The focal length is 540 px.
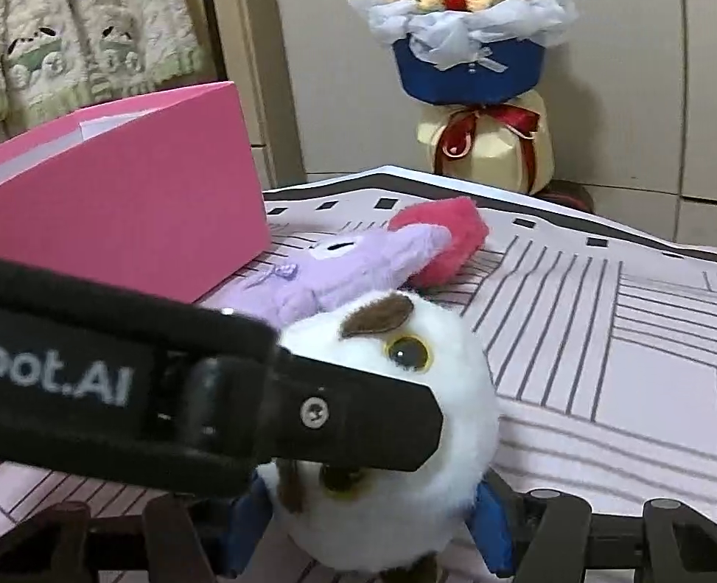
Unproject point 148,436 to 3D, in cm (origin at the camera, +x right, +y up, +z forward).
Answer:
(-2.0, -1.4, 4.9)

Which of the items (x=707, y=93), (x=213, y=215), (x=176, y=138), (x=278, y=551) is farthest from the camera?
(x=707, y=93)

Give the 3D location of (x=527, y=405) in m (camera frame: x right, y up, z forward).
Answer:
(0.065, -0.043, 0.201)

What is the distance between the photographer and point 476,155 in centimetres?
70.1

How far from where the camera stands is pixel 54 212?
22.1 cm

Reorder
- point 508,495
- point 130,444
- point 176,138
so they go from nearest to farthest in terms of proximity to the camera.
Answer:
1. point 130,444
2. point 508,495
3. point 176,138

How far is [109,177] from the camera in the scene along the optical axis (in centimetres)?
24.3

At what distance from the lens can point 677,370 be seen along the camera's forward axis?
21.1 cm

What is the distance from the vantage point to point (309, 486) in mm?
117

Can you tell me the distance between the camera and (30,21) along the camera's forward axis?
2.678 ft

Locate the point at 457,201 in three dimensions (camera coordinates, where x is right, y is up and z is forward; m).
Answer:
(0.054, 0.049, 0.293)

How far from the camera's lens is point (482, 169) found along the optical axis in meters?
0.706

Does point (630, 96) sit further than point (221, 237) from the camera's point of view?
Yes

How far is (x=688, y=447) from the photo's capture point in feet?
0.567

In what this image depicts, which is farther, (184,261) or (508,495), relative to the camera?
(184,261)

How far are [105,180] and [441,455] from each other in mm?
207

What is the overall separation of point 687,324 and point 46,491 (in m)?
0.307

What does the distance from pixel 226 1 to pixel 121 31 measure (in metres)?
0.242

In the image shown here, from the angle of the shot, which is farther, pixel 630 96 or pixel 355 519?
pixel 630 96

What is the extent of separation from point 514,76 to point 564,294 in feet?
1.490

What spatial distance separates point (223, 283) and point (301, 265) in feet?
0.312

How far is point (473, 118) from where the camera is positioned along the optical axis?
27.29 inches

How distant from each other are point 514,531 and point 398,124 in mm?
928
